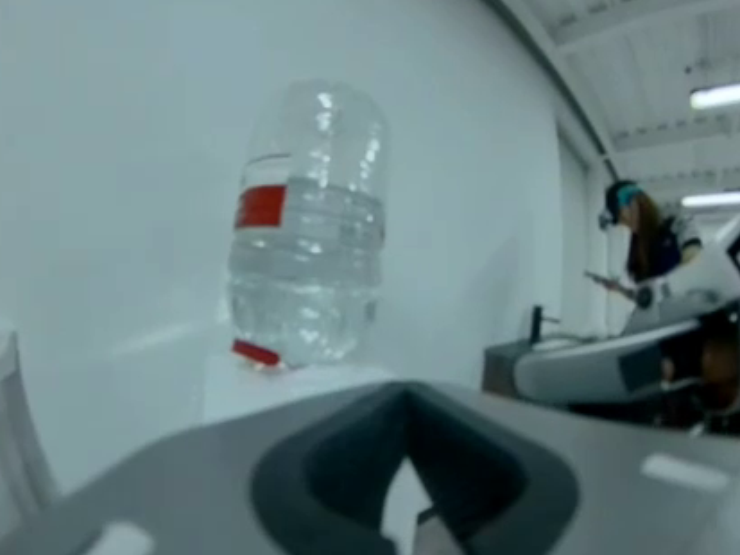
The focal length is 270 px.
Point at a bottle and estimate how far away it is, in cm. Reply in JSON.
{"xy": [309, 212], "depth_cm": 33.8}
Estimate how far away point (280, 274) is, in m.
0.32
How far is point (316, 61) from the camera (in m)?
0.67
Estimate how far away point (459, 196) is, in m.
1.05
